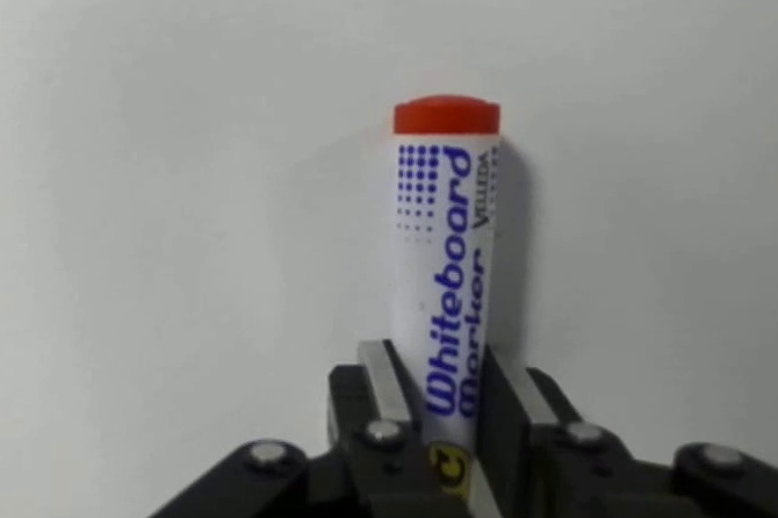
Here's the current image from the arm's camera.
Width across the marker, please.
0.7 inches.
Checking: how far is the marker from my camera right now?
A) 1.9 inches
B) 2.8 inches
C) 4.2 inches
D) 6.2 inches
D
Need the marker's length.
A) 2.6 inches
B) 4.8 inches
A
